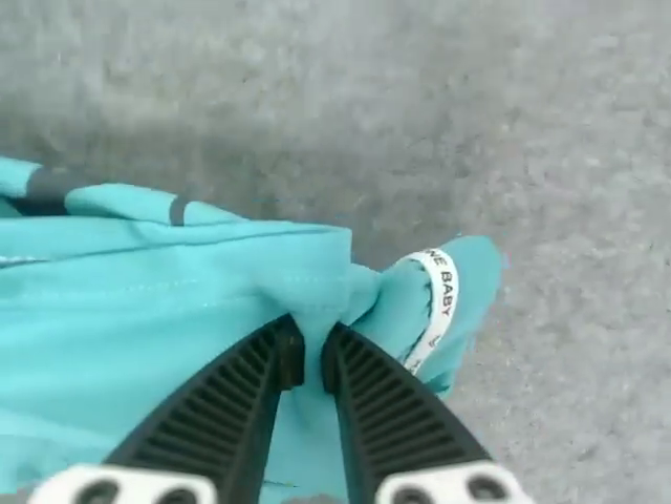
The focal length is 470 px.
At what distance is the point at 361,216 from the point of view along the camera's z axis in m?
0.24

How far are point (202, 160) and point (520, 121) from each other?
169 mm

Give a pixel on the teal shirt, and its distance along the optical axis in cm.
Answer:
[157, 306], 13.3 cm

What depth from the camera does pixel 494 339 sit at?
252mm

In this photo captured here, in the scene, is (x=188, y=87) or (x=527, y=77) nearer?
(x=188, y=87)

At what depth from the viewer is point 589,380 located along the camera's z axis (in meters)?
0.27

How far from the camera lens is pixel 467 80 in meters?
0.25

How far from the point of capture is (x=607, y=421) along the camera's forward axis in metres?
0.27

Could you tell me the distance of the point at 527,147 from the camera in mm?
260

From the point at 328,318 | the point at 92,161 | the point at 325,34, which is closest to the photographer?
the point at 328,318

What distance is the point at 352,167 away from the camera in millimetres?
236

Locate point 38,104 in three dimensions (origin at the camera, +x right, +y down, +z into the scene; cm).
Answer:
(-13.2, -6.3, 20.3)

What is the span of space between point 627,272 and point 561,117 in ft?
0.32

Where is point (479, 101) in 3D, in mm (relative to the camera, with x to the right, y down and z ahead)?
(71, -81, 253)

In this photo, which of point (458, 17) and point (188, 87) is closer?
point (188, 87)

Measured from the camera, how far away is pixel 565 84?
266 mm

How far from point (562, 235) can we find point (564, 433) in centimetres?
10.8

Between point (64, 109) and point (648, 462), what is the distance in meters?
0.35
